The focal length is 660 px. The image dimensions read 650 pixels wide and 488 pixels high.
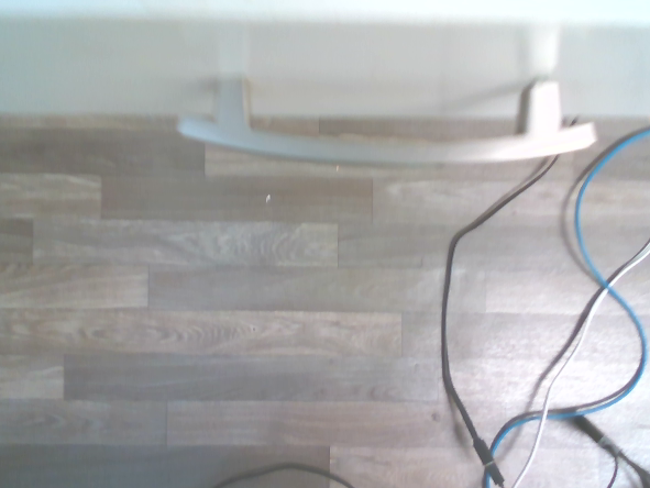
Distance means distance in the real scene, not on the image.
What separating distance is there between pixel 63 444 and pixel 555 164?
82.9 centimetres

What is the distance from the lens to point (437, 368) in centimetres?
98.6

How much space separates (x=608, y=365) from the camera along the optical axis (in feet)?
3.25

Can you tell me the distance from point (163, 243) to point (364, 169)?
0.31m

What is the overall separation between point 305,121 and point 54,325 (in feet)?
1.55

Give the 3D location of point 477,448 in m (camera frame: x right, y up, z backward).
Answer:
(0.216, -0.290, -0.953)

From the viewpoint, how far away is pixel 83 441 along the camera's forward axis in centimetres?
98.8

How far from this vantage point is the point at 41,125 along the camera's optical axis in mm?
975

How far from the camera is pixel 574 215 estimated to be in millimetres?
984

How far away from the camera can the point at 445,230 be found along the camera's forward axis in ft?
3.22

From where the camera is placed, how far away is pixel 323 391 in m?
0.99

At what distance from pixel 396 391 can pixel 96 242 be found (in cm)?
49.0

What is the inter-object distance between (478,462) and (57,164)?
75.4cm

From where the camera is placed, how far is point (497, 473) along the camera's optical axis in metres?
0.94

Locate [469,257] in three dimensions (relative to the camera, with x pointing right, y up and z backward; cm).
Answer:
(21.2, -2.0, -98.3)

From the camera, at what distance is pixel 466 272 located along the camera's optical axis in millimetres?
983

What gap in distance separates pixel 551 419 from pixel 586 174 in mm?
364

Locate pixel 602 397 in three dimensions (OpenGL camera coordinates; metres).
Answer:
(0.407, -0.225, -0.991)
